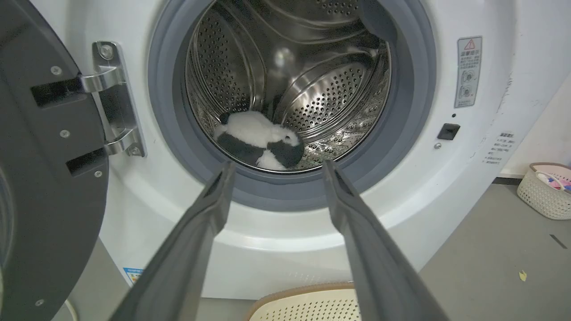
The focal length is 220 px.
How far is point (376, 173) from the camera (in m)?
0.31
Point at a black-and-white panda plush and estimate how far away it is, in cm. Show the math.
Location: (264, 144)
Edge pixels: (219, 119), (298, 162)
Apparent span = √((298 − 219)² + (162 − 119)²) = 90 px
Real span ≈ 19.7 cm
Depth = focal length × real span / apparent span = 220 × 19.7 / 90 = 48.2 cm
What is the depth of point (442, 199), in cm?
31.8
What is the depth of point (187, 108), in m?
0.33
